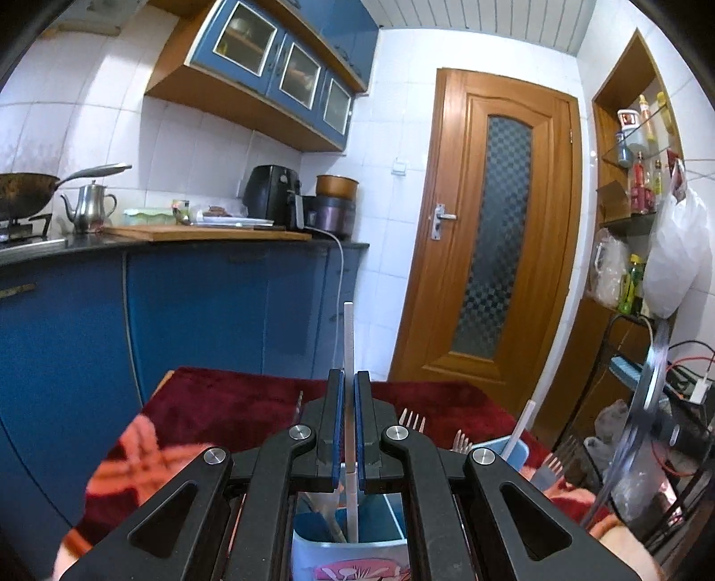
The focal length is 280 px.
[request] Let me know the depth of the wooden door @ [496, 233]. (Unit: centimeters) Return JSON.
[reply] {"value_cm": 118.4}
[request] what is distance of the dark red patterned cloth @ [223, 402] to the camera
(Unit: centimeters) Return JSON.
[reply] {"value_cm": 33.0}
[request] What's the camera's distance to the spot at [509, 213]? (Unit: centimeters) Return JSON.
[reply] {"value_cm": 114.3}
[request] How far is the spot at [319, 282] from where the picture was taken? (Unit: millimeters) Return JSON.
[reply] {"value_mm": 1150}
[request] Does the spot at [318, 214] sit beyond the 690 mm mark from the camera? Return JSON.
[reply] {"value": true}
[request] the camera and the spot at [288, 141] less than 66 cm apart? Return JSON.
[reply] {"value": false}
